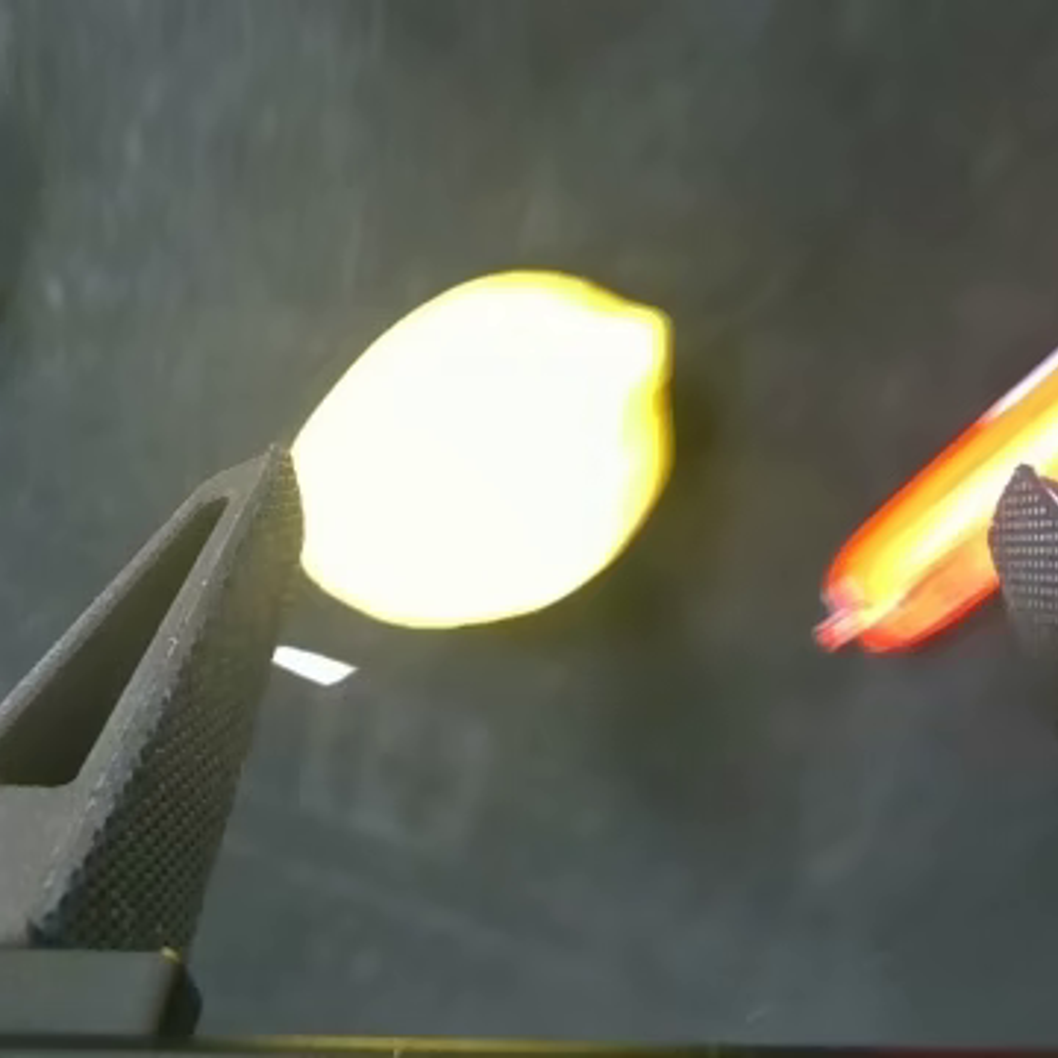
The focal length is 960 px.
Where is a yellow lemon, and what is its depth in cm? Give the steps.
Pixel: (486, 436)
Opposite edges: (477, 281), (486, 619)
Apparent span = sqrt((486 - 477)^2 + (619 - 281)^2) = 338 px
Actual span: about 6.6 cm
Distance = focal length * actual span / apparent span = 960 * 6.6 / 338 = 18.7 cm
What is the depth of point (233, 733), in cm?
10.4
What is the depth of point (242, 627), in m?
0.11
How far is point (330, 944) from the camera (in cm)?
28.1
